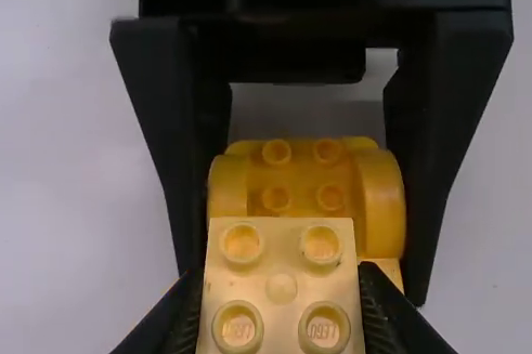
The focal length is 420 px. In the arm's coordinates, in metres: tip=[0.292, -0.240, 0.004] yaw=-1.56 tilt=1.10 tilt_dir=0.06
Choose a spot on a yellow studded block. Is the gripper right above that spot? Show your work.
Yellow studded block: at (281, 314)
Going straight down, the gripper lands at: (284, 288)
Offset right in the image ≈ 0.000 m
Offset up in the image ≈ -0.007 m
Image right, in the arm's axes = (cos(yaw), sin(yaw)) = (cos(-1.56), sin(-1.56)) = (0.011, -1.000)
Image up, in the arm's axes = (-sin(yaw), cos(yaw)) = (1.000, 0.011)
Move = offset right × image right + offset up × image up = 0.000 × (0.011, -1.000) + (-0.007) × (1.000, 0.011) = (-0.007, 0.000) m
New position = tip + move = (0.292, -0.240) + (-0.007, 0.000) = (0.285, -0.240) m
Length of the move = √((-0.007)² + 0.000²) = 0.007 m
Lined up (within 0.02 m)? 0.007 < 0.02, so yes
